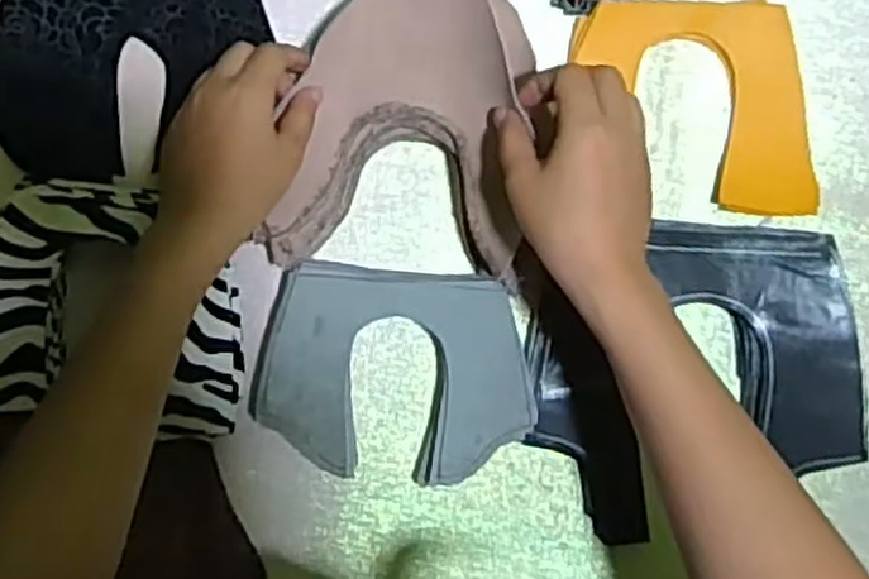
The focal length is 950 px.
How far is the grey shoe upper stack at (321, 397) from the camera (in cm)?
56.2
